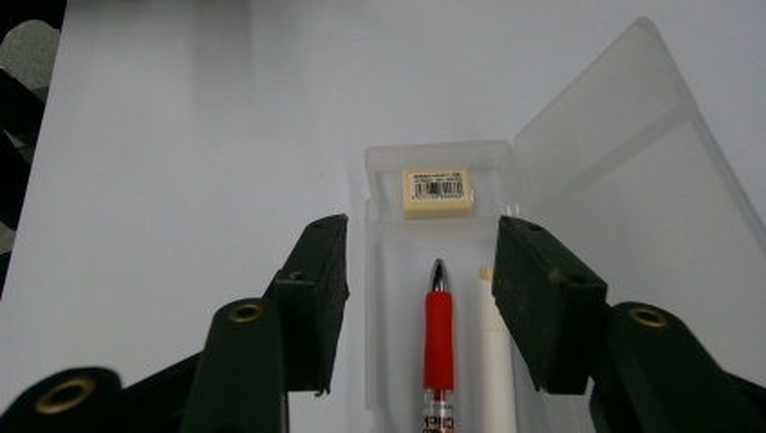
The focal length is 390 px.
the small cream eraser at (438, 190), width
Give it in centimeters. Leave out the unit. 3.2
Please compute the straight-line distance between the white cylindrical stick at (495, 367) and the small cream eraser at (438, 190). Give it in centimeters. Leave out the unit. 8.1
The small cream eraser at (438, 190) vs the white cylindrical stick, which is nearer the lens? white cylindrical stick
